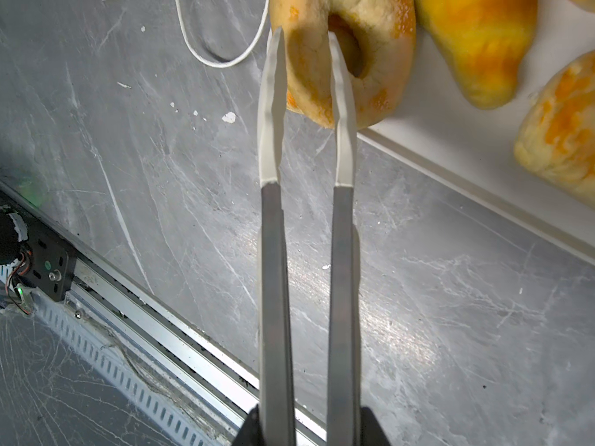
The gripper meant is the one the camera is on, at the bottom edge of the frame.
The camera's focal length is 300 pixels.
the croissant located at (482, 31) fingertip range (inches) ... 7.7
the tray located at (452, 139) fingertip range (inches) ... 7.4
the doughnut located at (373, 23) fingertip range (inches) ... 7.1
